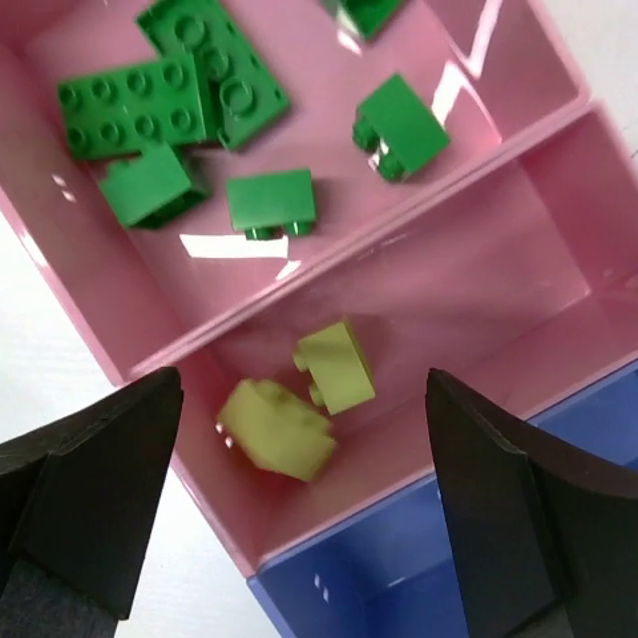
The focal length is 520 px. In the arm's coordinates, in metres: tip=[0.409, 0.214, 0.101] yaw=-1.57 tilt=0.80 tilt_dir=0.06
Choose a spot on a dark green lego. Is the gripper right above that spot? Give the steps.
Dark green lego: at (270, 202)
Where the gripper would land: (314, 356)
Gap right in the picture: about -0.016 m
Gap up in the picture: about 0.057 m
Picture right, in the arm's axes = (cos(yaw), sin(yaw)) = (cos(-1.57), sin(-1.57)) = (0.001, -1.000)
Picture up, in the arm's axes = (-sin(yaw), cos(yaw)) = (1.000, 0.001)
Move = gap right * picture right + gap up * picture up = -0.016 * (0.001, -1.000) + 0.057 * (1.000, 0.001) = (0.057, 0.016) m
Goal = tip + move = (0.409, 0.214) + (0.057, 0.016) = (0.466, 0.230) m
Distance to move = sqrt(0.057^2 + 0.016^2) = 0.059 m
Lined up (within 0.02 m)? 0.059 >= 0.02, so no
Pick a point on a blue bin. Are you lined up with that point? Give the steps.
Blue bin: at (376, 577)
Where the gripper would land: (314, 356)
Gap right in the picture: about 0.026 m
Gap up in the picture: about -0.108 m
Picture right, in the arm's axes = (cos(yaw), sin(yaw)) = (cos(-1.57), sin(-1.57)) = (0.001, -1.000)
Picture up, in the arm's axes = (-sin(yaw), cos(yaw)) = (1.000, 0.001)
Move = gap right * picture right + gap up * picture up = 0.026 * (0.001, -1.000) + (-0.108) * (1.000, 0.001) = (-0.108, -0.026) m
Goal = tip + move = (0.409, 0.214) + (-0.108, -0.026) = (0.301, 0.188) m
Distance to move = sqrt((-0.108)^2 + (-0.026)^2) = 0.111 m
Lined up (within 0.02 m)? 0.111 >= 0.02, so no
